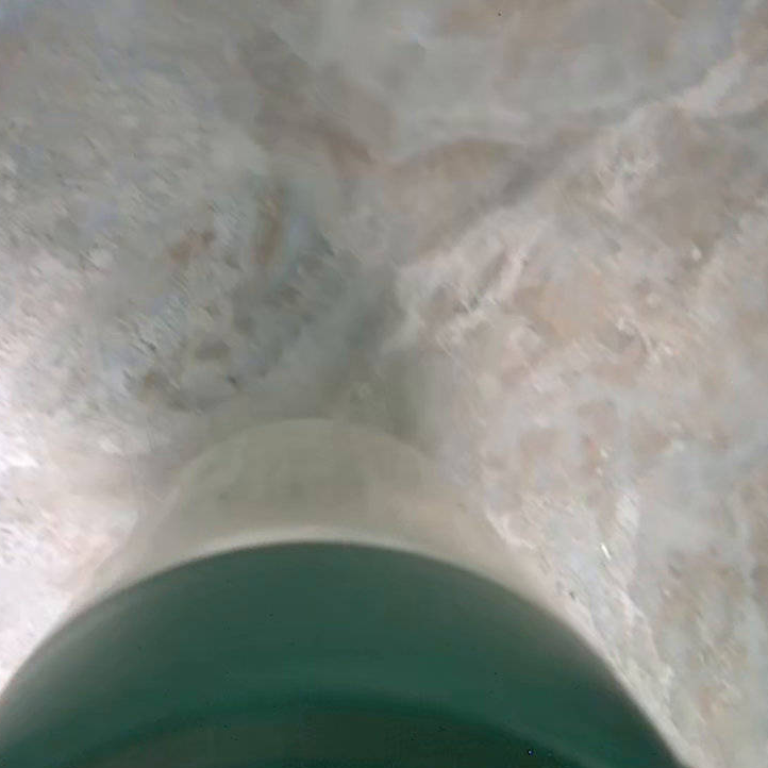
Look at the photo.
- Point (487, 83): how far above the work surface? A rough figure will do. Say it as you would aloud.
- zero centimetres
